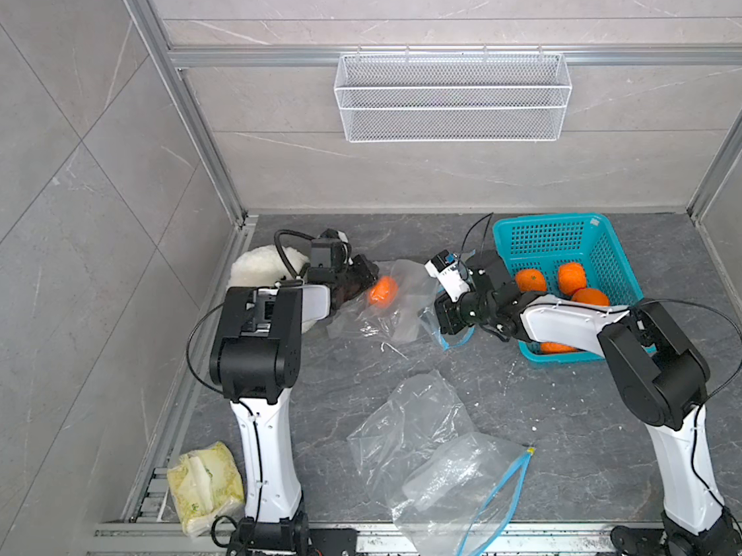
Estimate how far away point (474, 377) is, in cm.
94.4
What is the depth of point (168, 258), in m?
0.97
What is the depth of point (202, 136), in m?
1.06
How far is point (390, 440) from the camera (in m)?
0.83
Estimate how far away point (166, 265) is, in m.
0.97
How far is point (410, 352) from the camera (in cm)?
97.7
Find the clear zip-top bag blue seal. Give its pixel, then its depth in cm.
(445, 485), 77.0 cm
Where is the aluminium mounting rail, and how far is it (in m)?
(127, 555), 0.764 m
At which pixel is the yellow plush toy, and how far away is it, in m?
(206, 482), 0.791 m
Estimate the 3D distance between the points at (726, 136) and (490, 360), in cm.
74.5
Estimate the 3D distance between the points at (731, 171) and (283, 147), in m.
1.05
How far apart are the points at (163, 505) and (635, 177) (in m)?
1.18
